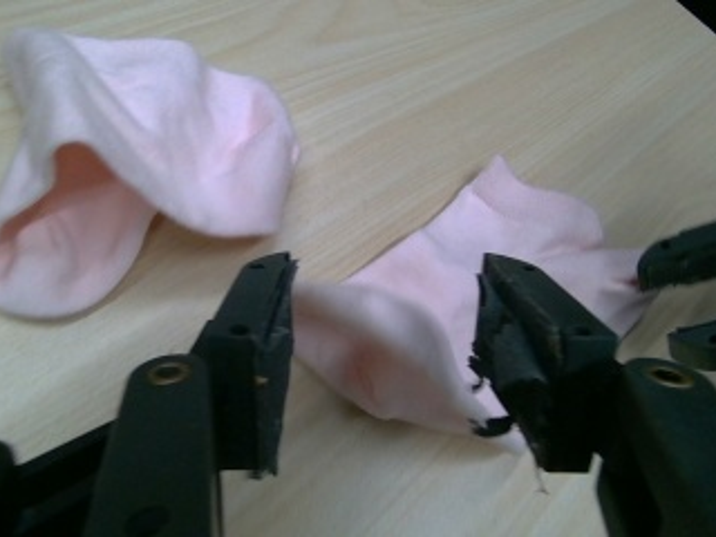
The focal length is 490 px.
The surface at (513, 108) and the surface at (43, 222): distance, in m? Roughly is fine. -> approximately 0.21 meters
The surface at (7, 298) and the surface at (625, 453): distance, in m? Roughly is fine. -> approximately 0.15 meters
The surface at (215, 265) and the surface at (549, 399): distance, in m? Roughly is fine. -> approximately 0.12 meters
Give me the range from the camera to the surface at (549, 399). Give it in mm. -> approximately 76 millimeters
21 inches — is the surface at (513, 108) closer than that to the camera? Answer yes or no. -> yes
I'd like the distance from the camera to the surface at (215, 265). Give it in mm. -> approximately 160 millimeters
